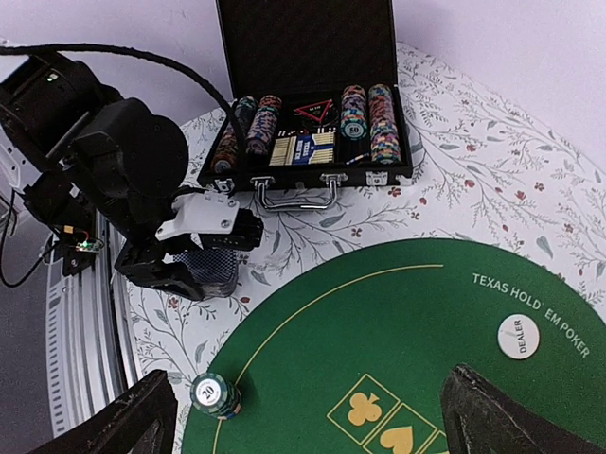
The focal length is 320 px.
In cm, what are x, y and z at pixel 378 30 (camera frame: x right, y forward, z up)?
(12.0, 45.2, 31.7)

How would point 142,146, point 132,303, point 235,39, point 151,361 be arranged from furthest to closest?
point 235,39, point 132,303, point 151,361, point 142,146

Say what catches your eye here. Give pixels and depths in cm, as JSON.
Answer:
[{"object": "card box", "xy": [305, 148], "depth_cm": 44.3}, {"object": "white dealer disc", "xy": [518, 338], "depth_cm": 25.9}, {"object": "deck", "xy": [210, 270], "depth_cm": 33.6}]

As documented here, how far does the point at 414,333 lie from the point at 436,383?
5.5 centimetres

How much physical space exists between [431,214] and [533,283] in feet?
0.49

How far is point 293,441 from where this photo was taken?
25.1 centimetres

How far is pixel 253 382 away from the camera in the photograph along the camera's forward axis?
292 mm

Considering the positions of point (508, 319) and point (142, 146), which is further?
point (508, 319)

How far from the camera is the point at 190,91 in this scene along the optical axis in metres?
0.62

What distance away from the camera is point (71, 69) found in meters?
0.19

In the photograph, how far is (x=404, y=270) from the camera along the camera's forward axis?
13.19 inches

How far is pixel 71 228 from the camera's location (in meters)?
0.43

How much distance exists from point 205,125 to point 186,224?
380mm

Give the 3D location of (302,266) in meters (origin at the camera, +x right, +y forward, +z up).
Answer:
(-0.002, 0.364, -0.047)

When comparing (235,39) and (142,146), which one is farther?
(235,39)

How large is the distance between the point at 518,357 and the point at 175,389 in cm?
35.5

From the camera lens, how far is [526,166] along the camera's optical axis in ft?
1.26

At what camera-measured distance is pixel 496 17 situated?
40.2 cm
